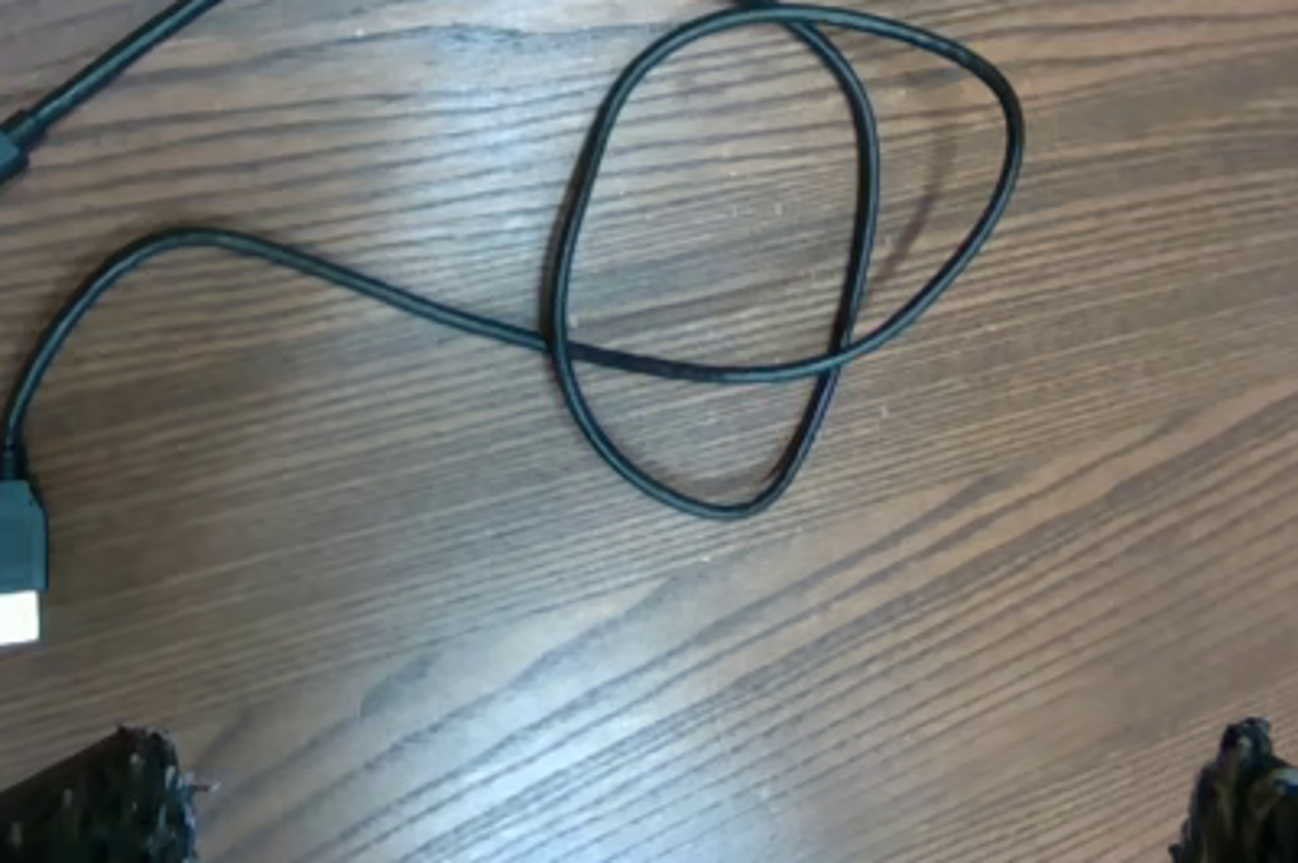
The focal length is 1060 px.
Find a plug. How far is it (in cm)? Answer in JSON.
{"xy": [8, 520], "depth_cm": 24.1}
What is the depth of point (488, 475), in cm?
28.4
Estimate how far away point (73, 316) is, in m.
0.24
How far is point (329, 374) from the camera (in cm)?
26.6
